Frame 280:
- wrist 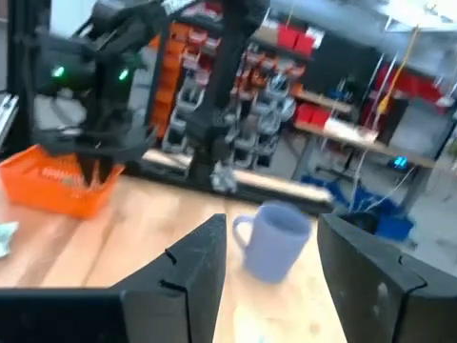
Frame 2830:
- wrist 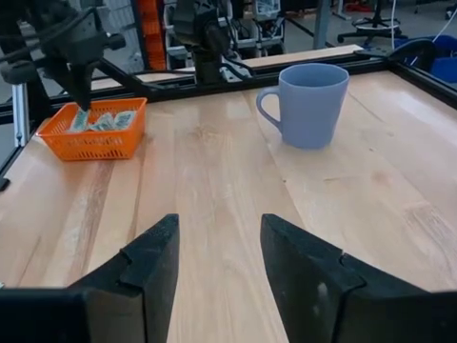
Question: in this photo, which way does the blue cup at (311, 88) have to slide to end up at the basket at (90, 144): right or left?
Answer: left

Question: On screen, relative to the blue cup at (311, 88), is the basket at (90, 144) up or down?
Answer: down

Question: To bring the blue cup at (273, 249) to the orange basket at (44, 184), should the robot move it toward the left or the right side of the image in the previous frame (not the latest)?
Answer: left

